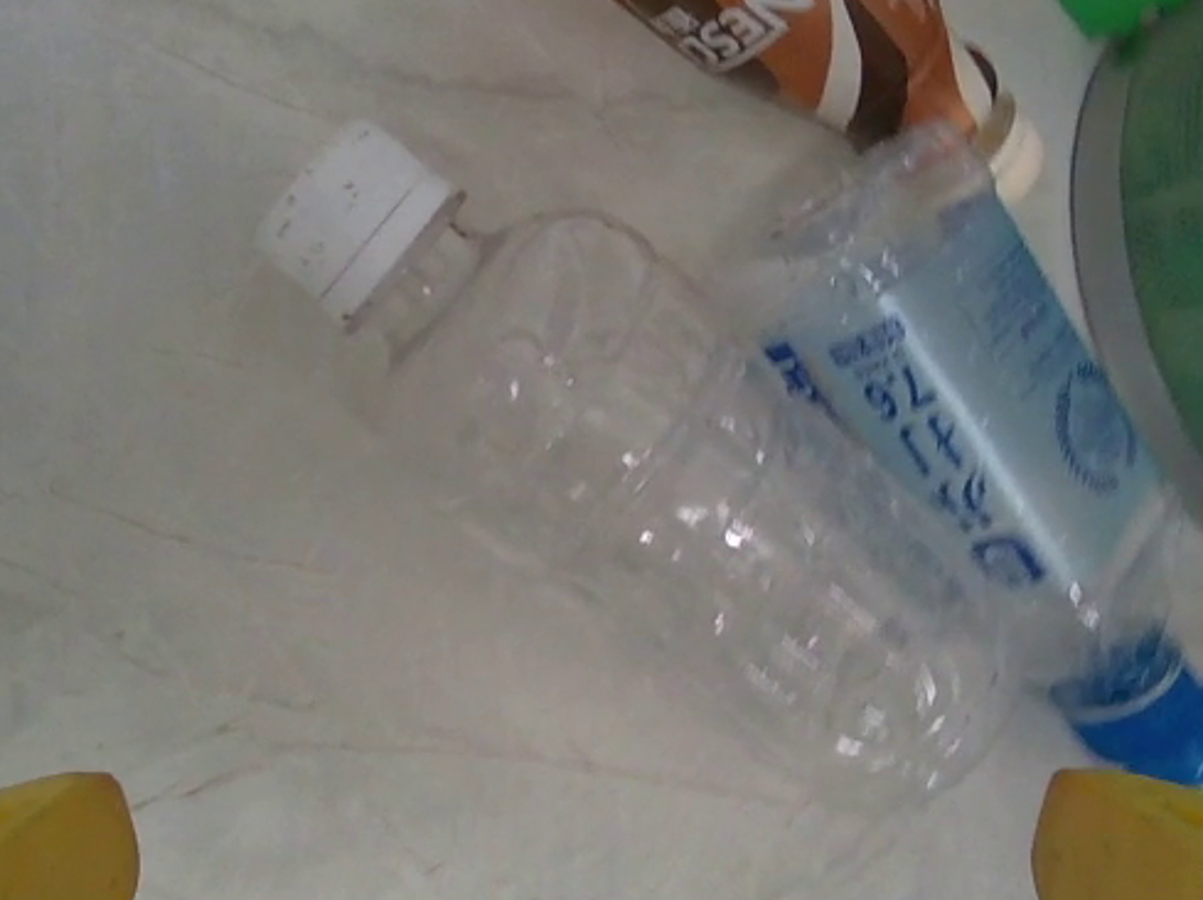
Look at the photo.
A person facing the same way as the camera: which side of the white cap at pixel [367, 207] is the bottle at pixel [564, 384] on for them, left or right? -> right
Discarding the one that sits lower in the picture, which of the white cap at pixel [367, 207] or the bottle at pixel [564, 384] is kept? -> the white cap
If the camera were centred on the bottle at pixel [564, 384] and should pan to centre the white cap at pixel [367, 207], which pan direction would be an error, right or left? -> right
Suppose a drawer is sized exactly for the white cap at pixel [367, 207]. Could the bottle at pixel [564, 384] go in it? -> no
